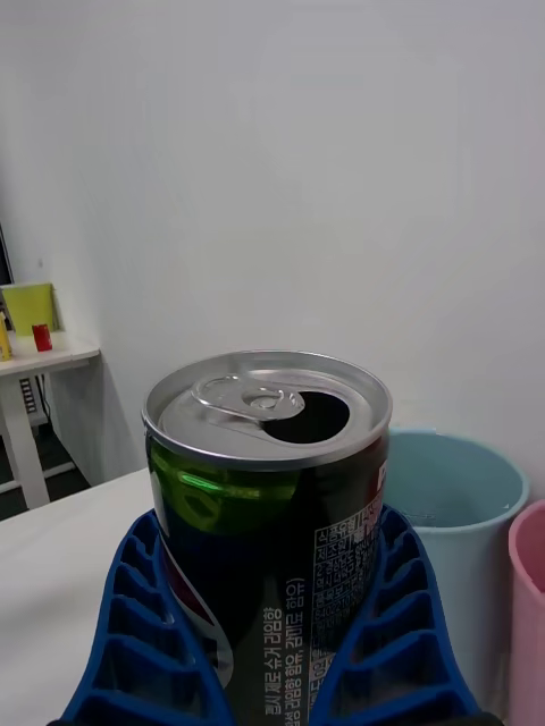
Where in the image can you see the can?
[269,505]

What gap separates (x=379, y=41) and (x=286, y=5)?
0.162 meters

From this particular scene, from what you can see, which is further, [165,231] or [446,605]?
[165,231]

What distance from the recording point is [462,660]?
33.0 cm

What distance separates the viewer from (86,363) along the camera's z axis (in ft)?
5.321

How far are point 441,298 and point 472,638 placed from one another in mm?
287

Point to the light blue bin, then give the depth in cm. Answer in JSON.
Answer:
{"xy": [455, 511], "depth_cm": 43.4}

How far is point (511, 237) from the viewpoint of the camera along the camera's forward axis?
36.5 cm

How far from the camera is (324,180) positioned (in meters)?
0.523

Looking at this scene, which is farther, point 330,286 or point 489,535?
point 330,286

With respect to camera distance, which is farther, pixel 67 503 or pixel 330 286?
pixel 67 503

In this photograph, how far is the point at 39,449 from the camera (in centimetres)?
289.9

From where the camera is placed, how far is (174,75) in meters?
0.745

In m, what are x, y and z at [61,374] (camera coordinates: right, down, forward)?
(-1.055, 0.043, 2.278)

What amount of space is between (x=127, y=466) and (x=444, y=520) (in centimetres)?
133.9

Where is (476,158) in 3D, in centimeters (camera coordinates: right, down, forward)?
(17.7, -17.7, 37.5)

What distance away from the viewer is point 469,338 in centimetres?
41.5

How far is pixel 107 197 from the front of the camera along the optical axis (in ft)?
3.706

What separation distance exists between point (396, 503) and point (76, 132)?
49.85 inches
